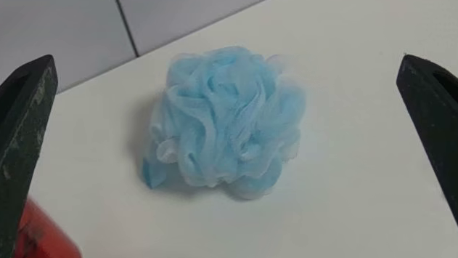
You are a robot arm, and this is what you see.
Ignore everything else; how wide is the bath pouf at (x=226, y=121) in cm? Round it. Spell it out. Thirteen centimetres
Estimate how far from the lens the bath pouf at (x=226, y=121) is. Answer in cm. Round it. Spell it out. Thirty-nine centimetres
